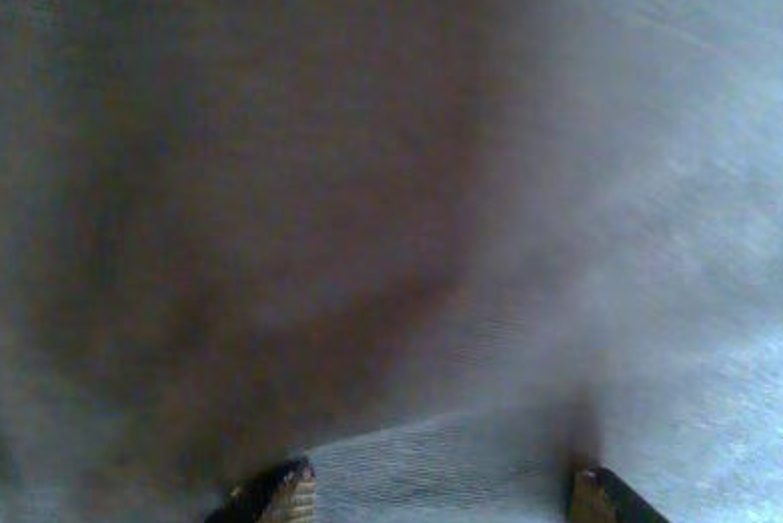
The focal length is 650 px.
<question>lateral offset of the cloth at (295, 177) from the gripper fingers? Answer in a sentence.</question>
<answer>Taken left-right from the claw, the cloth at (295, 177) is located 1.7 cm to the left.</answer>
